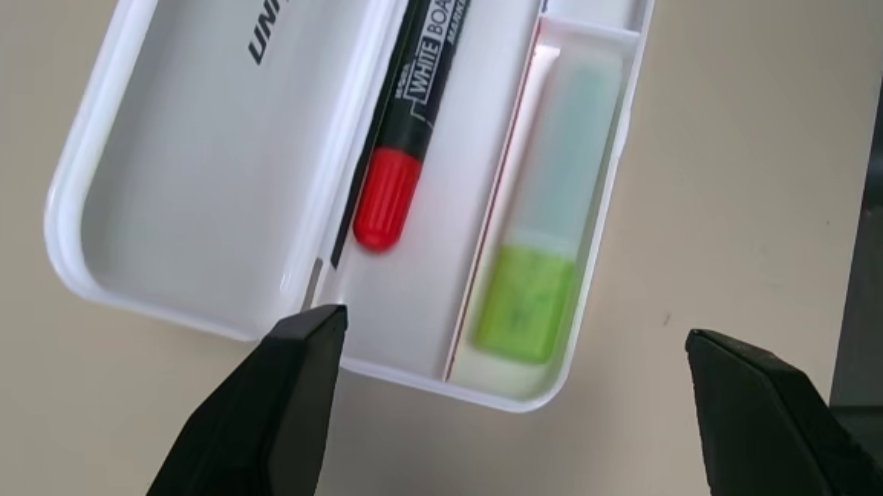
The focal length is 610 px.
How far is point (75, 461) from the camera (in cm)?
20.0
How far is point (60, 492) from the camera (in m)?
0.199
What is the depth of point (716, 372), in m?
0.109
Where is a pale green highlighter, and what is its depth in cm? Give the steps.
Location: (534, 273)
Endpoints: (516, 193), (588, 214)
Span in the image = √((588 - 516)² + (214 - 193)²) = 75 px
Physical span ≈ 2.5 cm
Depth = focal length × physical span / span in the image = 610 × 2.5 / 75 = 20.3 cm
